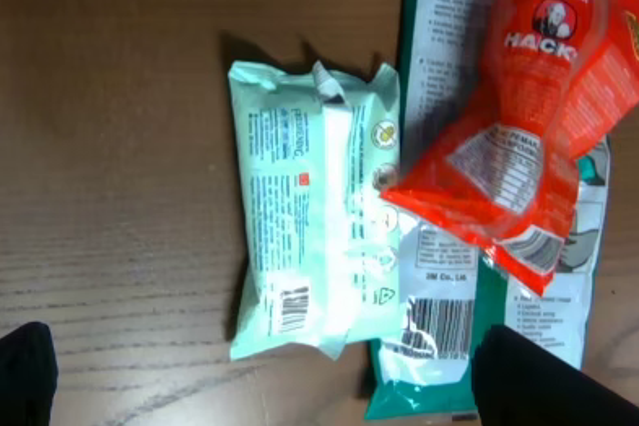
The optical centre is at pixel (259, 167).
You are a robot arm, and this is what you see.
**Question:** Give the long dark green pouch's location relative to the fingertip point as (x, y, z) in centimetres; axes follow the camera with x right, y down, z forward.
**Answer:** (10.1, 3.2, 16.9)

